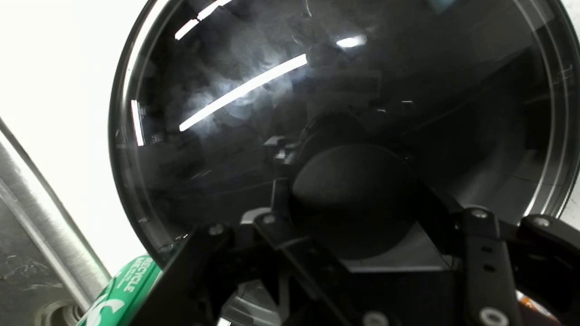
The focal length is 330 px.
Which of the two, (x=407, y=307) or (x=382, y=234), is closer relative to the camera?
(x=407, y=307)

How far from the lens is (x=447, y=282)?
0.087m

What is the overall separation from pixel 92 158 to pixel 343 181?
224mm

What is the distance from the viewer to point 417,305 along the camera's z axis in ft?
0.259

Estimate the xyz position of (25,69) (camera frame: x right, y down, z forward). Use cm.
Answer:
(-20.2, -6.8, 24.9)

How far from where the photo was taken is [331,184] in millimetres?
149

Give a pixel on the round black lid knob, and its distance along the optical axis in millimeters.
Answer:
(353,181), 149 millimeters

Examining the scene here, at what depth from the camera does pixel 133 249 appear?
29.7 centimetres

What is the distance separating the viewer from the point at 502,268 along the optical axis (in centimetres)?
8.4

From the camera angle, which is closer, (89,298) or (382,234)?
(382,234)

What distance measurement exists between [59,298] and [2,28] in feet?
1.320

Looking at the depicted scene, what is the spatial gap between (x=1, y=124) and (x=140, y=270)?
0.160 m

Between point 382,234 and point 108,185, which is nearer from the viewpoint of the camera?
point 382,234

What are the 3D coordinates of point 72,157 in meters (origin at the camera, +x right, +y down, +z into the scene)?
(-0.181, -0.001, 0.271)

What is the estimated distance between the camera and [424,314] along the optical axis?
77mm

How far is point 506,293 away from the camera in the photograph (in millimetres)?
75

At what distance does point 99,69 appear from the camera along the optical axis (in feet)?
0.814

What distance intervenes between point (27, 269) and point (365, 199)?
0.527m
